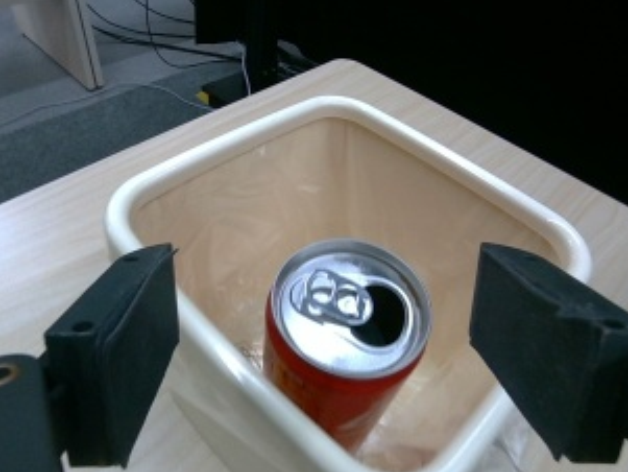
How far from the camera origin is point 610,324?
0.226 feet

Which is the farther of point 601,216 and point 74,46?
point 74,46

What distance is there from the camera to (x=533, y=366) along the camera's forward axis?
0.081m

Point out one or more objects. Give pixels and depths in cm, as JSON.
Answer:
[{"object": "cream bin", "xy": [153, 184], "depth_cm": 18.2}, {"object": "red can", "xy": [349, 341], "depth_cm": 14.5}]

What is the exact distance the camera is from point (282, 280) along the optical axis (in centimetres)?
15.5

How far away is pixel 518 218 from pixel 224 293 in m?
0.161

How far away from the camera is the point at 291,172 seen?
257 millimetres

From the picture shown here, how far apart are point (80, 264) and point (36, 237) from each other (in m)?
0.047

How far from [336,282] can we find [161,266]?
3.16 inches

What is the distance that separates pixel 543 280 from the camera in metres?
0.084

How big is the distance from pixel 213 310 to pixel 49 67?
1789mm

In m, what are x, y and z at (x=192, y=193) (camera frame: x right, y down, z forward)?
(-0.056, -0.020, 0.208)

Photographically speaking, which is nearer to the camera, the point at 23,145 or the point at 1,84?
the point at 23,145

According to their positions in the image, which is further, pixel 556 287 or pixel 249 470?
pixel 249 470

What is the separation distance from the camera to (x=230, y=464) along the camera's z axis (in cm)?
24.0

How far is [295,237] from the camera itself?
11.28 inches

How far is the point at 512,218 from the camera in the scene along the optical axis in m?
0.218

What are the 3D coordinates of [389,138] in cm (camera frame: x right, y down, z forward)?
(4.0, -5.1, 24.3)
